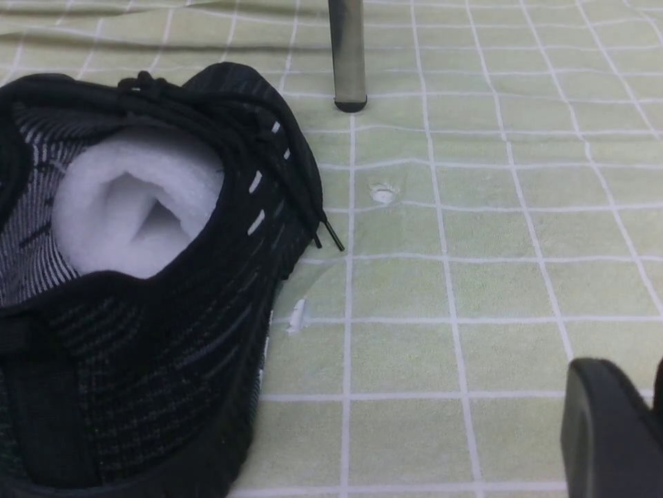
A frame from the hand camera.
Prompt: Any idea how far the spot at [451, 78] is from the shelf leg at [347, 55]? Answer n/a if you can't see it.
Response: About 9.1 cm

